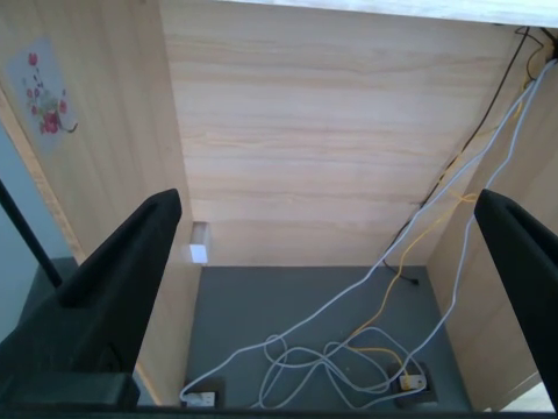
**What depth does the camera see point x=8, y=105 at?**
29.2 cm

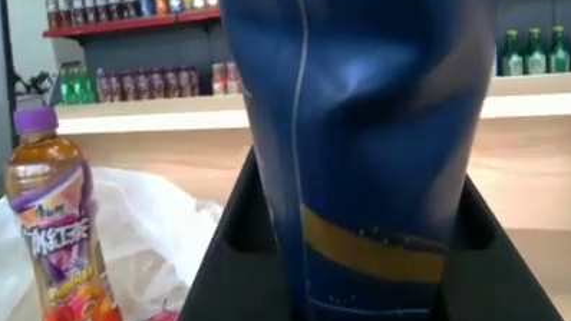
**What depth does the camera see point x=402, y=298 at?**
6.5 cm

